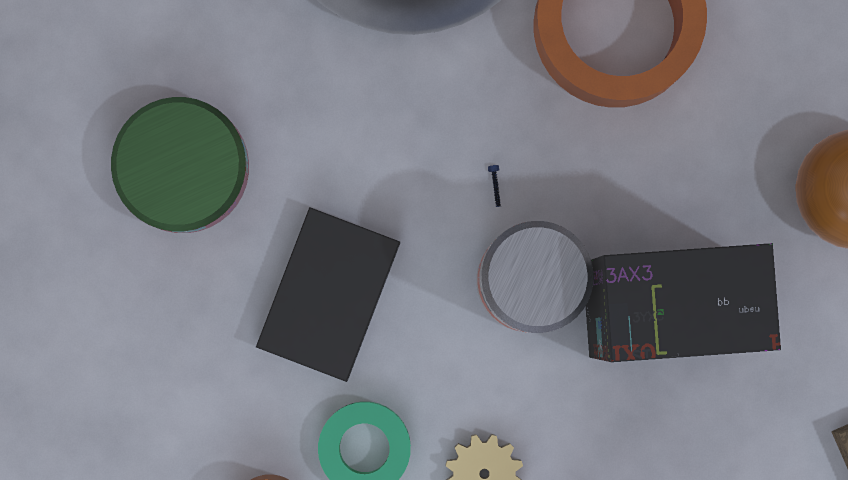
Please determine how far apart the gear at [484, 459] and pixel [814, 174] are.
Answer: Roughly 0.27 metres in a straight line.
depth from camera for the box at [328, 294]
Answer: About 1.35 metres.
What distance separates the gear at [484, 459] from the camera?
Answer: I'd estimate 1.35 metres.
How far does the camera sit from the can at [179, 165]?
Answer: Its depth is about 1.34 metres.
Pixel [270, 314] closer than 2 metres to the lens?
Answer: Yep
